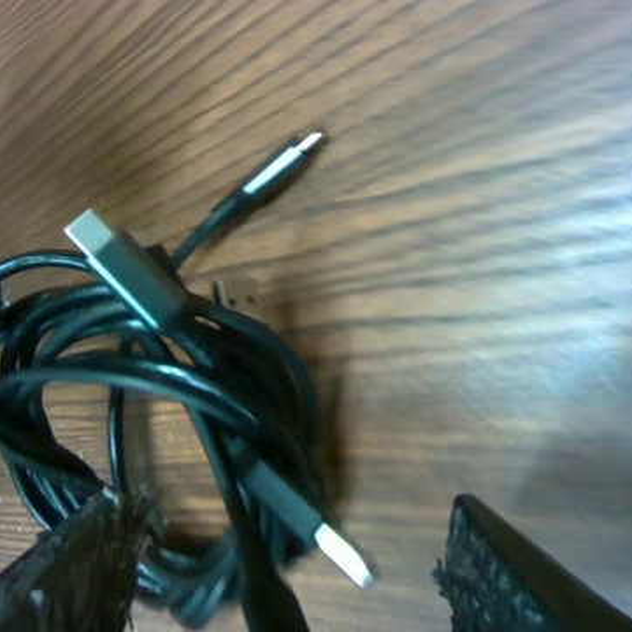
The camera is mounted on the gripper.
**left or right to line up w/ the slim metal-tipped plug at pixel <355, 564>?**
right

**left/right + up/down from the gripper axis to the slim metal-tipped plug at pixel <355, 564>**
right: 0.014 m; down: 0.052 m

